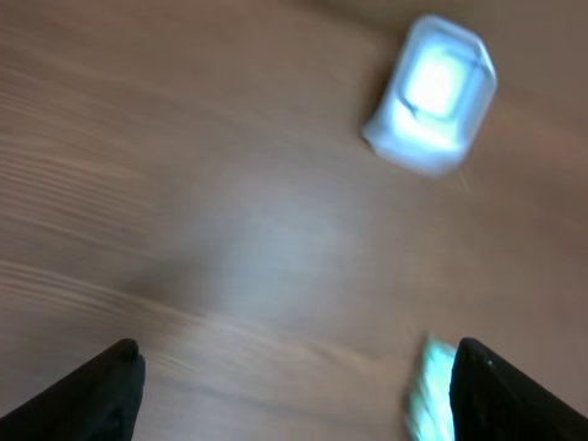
* **closest to lens, the surface at (261, 279) or the surface at (496, 294):** The surface at (261, 279).
* **closest to lens, the surface at (526, 47) or the surface at (14, 185):** The surface at (14, 185).
* **closest to lens, the surface at (582, 141) or the surface at (228, 169):** The surface at (228, 169).
